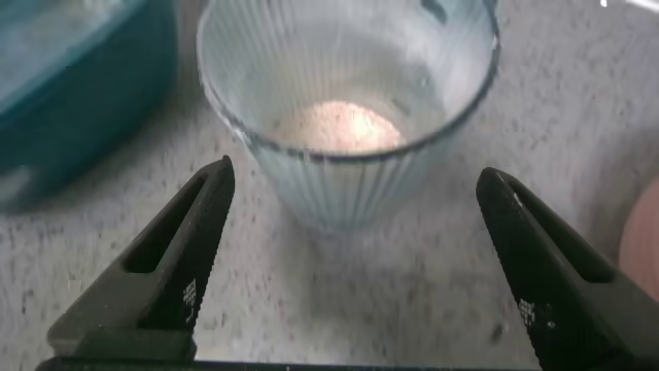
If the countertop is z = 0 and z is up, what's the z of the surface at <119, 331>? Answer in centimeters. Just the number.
11.2
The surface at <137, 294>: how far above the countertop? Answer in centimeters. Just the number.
10.7
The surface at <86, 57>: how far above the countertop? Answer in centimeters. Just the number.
7.9
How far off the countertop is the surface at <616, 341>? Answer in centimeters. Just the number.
10.8
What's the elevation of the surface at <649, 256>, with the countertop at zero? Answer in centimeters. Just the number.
3.5
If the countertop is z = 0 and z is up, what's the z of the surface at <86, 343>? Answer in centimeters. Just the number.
11.4
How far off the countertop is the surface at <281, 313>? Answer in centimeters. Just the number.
0.0
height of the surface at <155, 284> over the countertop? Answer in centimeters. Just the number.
10.5
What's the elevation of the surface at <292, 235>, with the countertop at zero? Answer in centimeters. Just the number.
0.0
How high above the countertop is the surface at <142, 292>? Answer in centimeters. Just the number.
10.7
